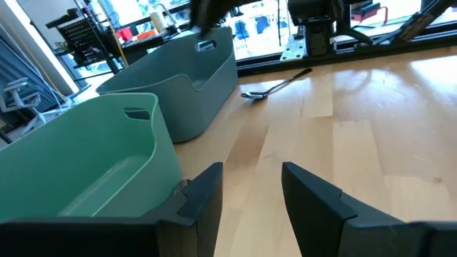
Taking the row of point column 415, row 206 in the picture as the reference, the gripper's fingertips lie above it.
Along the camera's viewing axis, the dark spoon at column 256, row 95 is 17 inches out.
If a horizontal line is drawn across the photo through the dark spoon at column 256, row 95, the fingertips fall below it.
